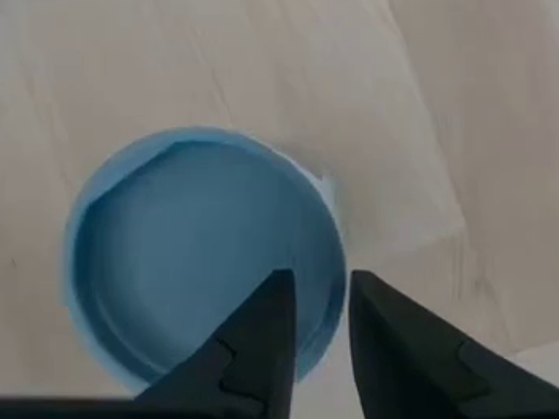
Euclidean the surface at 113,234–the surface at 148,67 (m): 0.091
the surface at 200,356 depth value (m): 0.067
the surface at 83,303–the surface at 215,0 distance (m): 0.121
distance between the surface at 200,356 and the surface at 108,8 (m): 0.166
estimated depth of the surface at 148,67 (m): 0.192
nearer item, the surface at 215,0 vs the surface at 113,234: surface at 113,234
